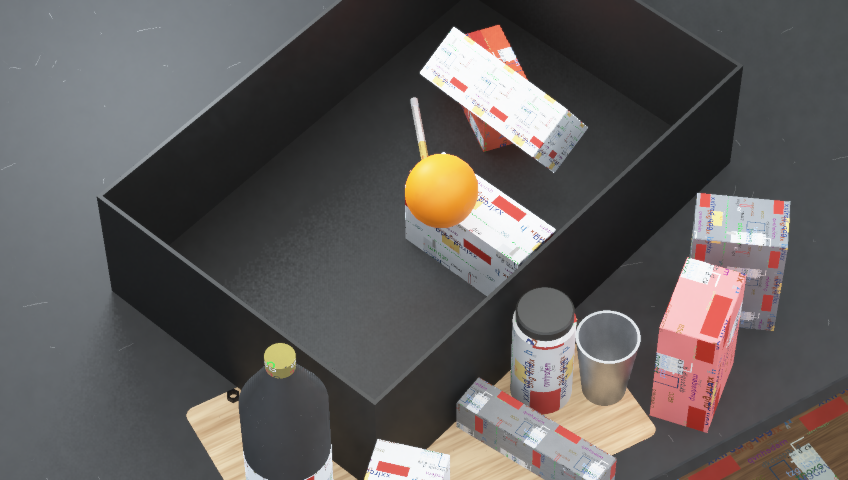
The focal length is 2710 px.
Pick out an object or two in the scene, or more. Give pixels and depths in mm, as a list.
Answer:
- jar (543, 349): 2806 mm

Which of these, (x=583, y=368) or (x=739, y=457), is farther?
(x=739, y=457)

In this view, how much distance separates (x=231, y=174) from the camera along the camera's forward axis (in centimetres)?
306.6

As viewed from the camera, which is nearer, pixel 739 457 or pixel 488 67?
pixel 488 67

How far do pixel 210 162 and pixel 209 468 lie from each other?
0.358 m

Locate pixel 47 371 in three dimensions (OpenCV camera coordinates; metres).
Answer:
(-0.409, 0.143, 2.946)

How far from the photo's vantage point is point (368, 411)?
8.967ft

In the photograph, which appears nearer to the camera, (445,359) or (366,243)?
(445,359)

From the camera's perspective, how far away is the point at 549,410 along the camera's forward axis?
9.507 feet

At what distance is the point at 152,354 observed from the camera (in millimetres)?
2959

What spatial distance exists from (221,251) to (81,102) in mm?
282

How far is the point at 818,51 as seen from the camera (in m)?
3.220

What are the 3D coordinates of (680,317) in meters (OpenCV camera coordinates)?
(0.263, 0.080, 2.785)

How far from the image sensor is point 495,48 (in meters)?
3.127

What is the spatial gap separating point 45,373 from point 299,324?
0.281 meters

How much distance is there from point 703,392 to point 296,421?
1.557 ft

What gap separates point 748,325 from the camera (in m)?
2.971

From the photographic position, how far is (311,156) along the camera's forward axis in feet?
10.242
